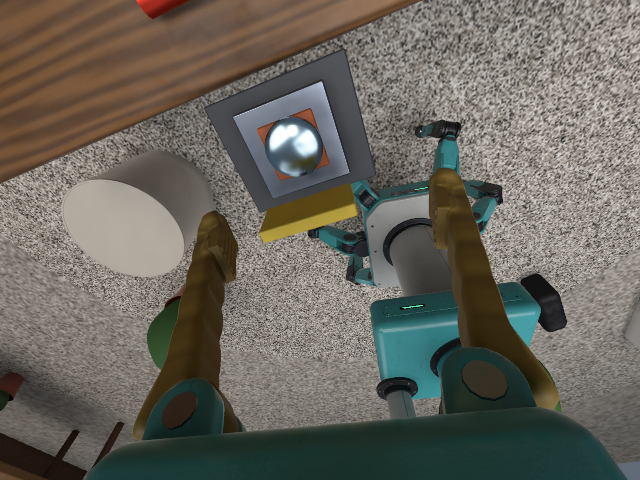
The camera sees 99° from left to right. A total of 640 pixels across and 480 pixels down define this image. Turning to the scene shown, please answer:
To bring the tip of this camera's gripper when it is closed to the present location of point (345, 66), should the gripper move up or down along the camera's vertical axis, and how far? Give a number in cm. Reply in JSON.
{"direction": "up", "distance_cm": 13.4}

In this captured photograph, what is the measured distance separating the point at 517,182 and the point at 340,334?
129.5 centimetres

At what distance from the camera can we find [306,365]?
6.621ft

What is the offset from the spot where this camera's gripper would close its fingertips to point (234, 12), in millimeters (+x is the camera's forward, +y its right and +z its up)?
(50, -74, 169)

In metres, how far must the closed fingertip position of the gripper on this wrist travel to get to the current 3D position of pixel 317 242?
1.23

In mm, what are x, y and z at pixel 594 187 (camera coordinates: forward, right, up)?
(1227, 1225, 234)

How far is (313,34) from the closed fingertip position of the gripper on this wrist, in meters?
0.17

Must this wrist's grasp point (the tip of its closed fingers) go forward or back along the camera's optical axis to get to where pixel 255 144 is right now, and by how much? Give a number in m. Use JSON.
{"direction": "forward", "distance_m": 0.092}

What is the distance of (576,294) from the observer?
1593 mm

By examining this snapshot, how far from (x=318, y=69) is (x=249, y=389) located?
2458mm

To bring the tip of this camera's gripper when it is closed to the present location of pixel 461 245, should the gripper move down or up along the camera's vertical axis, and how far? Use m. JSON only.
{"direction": "down", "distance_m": 0.020}

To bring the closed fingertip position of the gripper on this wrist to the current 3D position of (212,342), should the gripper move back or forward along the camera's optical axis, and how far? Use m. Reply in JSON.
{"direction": "back", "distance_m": 0.070}

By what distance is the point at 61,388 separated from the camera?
7.326 ft

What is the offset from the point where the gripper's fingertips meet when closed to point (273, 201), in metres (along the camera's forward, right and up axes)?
(0.137, -0.057, 0.026)

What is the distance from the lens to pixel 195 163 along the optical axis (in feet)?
3.88

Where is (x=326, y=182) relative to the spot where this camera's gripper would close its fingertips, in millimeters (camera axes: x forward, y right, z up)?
(124, 3, 45)

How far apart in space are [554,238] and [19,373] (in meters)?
3.71

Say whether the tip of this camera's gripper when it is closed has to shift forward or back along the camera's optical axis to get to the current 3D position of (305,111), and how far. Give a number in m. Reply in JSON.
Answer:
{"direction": "forward", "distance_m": 0.073}

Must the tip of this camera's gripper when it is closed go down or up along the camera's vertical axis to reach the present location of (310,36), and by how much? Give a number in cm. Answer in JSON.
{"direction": "up", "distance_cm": 15.6}

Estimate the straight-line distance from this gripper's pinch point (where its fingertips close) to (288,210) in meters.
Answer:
0.08
